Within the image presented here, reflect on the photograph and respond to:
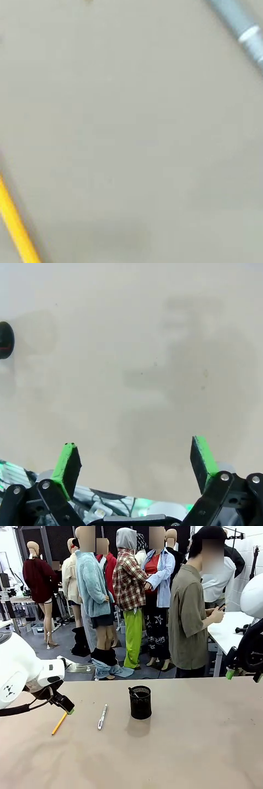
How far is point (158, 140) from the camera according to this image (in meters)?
0.243

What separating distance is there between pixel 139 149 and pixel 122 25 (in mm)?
67

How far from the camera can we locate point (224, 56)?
0.815 ft

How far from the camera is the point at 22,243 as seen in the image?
0.763 ft

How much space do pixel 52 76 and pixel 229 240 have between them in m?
0.124

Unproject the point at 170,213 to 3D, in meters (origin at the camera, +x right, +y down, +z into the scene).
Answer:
(0.019, 0.040, 0.236)

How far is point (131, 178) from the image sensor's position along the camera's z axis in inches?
9.46

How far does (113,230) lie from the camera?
236 millimetres

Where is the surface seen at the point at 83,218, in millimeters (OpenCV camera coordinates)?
(-24, 43, 238)

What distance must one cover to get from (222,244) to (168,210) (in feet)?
0.104

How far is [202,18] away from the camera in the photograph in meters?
0.253

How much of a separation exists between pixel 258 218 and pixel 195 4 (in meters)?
0.116

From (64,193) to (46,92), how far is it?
54mm

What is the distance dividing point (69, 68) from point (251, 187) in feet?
0.365

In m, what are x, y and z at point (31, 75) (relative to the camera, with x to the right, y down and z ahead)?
(-0.053, -0.030, 0.253)

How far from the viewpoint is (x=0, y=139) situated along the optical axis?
248 mm

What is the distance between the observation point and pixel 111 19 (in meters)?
0.256

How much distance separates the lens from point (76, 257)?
0.235m

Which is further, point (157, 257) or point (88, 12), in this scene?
point (88, 12)
